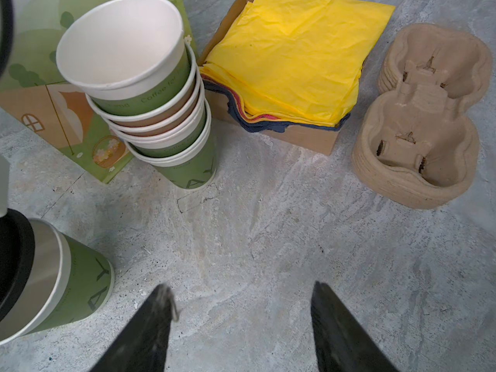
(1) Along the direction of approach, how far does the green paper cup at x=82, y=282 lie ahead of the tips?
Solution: 9.8 cm from the fingertips.
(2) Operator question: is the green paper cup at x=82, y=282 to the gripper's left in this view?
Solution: yes
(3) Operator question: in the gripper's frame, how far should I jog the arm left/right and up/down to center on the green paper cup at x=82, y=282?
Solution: Go 14.2 cm to the left and 11.9 cm down.
